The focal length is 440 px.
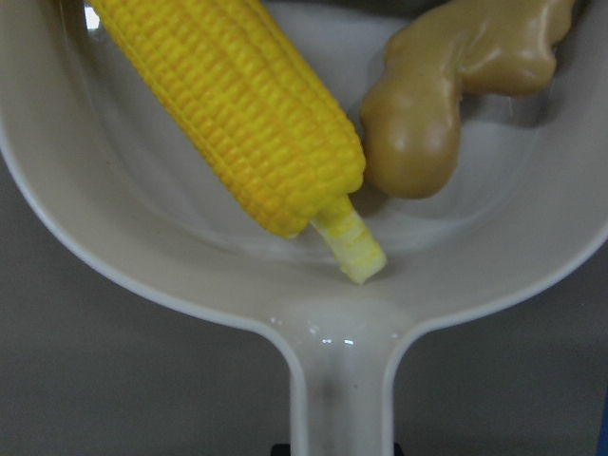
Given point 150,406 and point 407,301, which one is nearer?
point 407,301

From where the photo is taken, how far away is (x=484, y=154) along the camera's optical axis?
0.199 m

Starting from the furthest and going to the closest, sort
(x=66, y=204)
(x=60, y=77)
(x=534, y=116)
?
(x=534, y=116)
(x=60, y=77)
(x=66, y=204)

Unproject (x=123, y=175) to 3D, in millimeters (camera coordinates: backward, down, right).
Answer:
(-184, -23, -75)

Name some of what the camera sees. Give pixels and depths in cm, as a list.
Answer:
- dustpan handle (342,399): 15.0 cm

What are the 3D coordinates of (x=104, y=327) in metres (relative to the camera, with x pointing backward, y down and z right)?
(-0.196, 0.043, -0.088)

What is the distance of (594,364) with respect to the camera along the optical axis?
0.729 ft

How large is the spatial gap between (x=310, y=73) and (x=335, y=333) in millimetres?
92

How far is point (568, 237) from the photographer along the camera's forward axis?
0.158 meters

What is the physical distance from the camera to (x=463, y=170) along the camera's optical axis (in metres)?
0.199

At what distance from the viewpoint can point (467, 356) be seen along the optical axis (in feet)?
0.699

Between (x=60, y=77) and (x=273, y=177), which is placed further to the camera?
(x=60, y=77)

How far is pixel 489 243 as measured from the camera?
18.2 centimetres

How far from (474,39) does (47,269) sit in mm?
198

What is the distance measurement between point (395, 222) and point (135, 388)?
0.140 meters

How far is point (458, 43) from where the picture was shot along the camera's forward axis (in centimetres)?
16.7

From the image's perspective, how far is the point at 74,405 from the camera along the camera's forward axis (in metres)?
0.200

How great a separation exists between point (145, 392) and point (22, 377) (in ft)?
0.179
